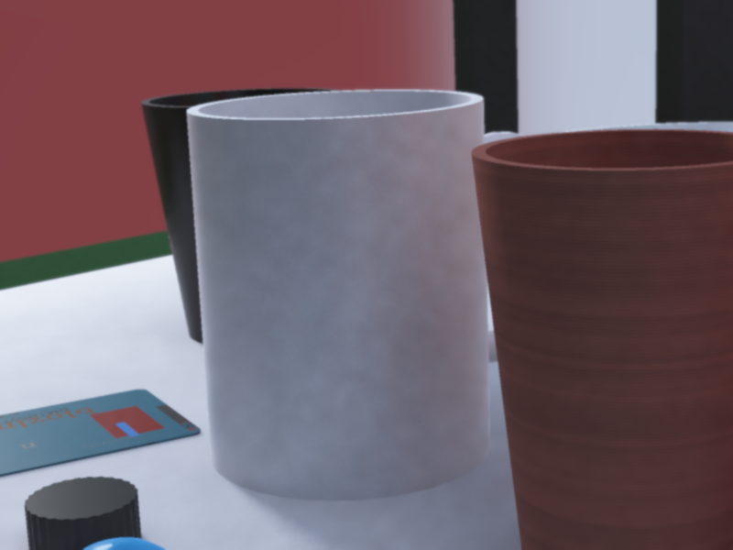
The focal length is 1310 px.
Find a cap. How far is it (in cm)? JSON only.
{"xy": [82, 513], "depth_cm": 31.2}
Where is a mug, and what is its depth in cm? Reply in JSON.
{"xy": [343, 290], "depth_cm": 33.2}
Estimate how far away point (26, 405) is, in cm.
43.6
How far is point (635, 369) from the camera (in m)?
0.258
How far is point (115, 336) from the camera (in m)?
0.517
